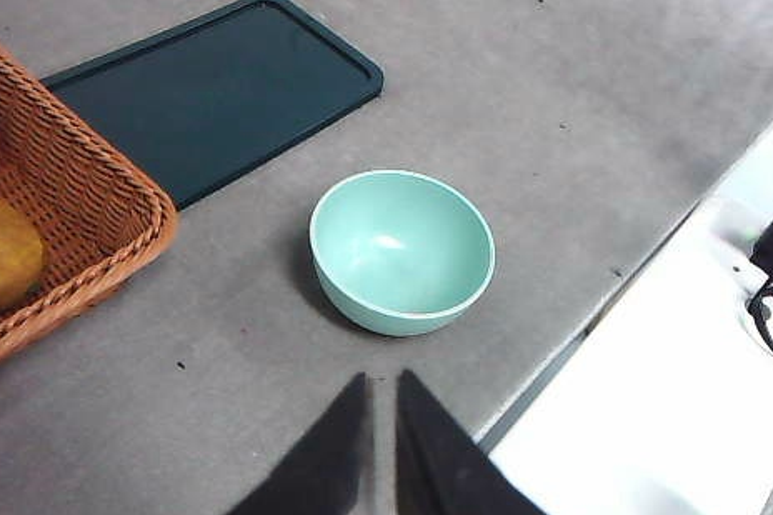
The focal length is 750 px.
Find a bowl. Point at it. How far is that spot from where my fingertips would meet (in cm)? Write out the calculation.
Where the fingertips would meet: pixel (391, 394), depth ≈ 12.3 cm
Bowl: pixel (402, 249), depth ≈ 53.5 cm
Forward = object depth − fingertip depth = 53.5 − 12.3 = 41.2 cm
Right of the fingertips ≈ 1.1 cm
Down from the fingertips ≈ -0.4 cm
Straight-line distance = √(forward² + right² + down²) = √(41.2² + 1.1² + (-0.4)²) = 41.2 cm
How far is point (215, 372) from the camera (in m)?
0.456
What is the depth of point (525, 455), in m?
0.458
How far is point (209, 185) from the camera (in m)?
0.547
